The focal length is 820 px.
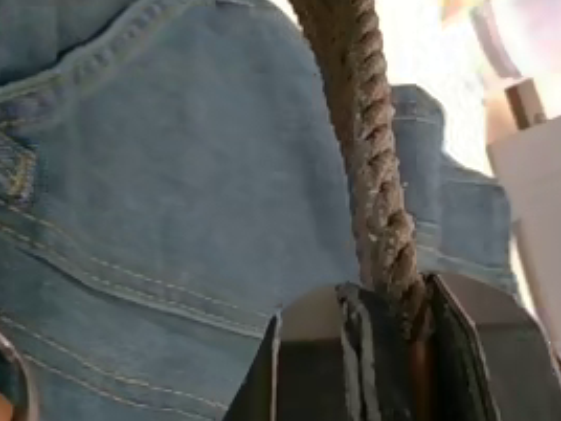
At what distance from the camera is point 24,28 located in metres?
0.245

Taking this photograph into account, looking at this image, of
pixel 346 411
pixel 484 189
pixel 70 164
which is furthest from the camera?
pixel 484 189

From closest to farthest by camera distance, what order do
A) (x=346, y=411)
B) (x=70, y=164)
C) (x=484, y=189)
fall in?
1. (x=346, y=411)
2. (x=70, y=164)
3. (x=484, y=189)

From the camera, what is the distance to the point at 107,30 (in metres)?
0.289

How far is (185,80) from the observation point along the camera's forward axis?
1.053 feet

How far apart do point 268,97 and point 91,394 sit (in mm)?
183

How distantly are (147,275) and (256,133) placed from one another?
4.09 inches

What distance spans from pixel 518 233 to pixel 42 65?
1.455ft

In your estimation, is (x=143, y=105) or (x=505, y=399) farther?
(x=143, y=105)

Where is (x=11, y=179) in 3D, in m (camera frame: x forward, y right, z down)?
(0.224, -0.071, -0.008)

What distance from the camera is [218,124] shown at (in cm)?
33.0

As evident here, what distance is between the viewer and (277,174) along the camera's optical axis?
13.77 inches

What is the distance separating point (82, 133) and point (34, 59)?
26mm

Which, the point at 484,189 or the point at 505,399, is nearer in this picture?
the point at 505,399

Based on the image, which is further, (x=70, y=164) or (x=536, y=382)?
(x=70, y=164)

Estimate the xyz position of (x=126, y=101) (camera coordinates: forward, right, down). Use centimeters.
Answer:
(28.7, -5.2, -3.7)

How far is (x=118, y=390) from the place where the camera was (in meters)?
0.227

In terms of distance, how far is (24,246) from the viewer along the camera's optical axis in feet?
0.727

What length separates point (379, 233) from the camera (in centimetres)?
8.9

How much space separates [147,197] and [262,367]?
0.214 m

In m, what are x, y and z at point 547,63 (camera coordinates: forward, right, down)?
(0.626, 0.207, -0.114)

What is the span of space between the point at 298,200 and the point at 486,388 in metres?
0.291

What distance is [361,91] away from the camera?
0.315ft
